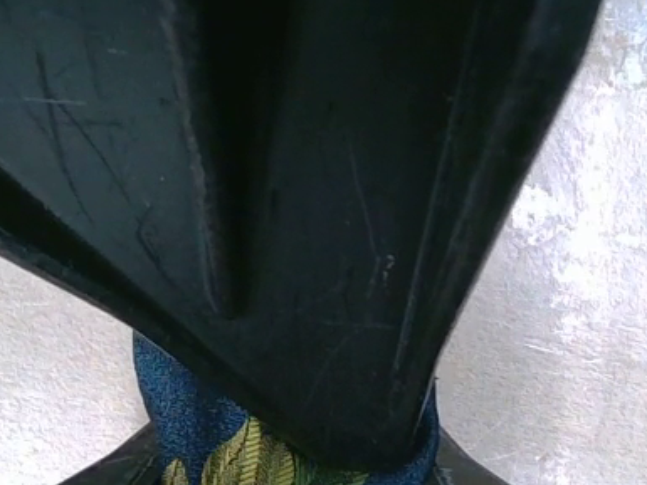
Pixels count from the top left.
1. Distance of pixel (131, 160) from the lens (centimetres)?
Pixel (131, 160) sits about 7.1 cm away.
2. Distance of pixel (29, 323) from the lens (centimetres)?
Pixel (29, 323) sits about 15.8 cm away.
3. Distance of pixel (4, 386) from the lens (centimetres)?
Pixel (4, 386) sits about 15.7 cm away.
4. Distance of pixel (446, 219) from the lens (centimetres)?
Pixel (446, 219) sits about 6.5 cm away.
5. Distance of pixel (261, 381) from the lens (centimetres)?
Pixel (261, 381) sits about 9.0 cm away.
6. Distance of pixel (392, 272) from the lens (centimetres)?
Pixel (392, 272) sits about 7.3 cm away.
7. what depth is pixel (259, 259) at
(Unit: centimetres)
Somewhere near 7.6 cm.
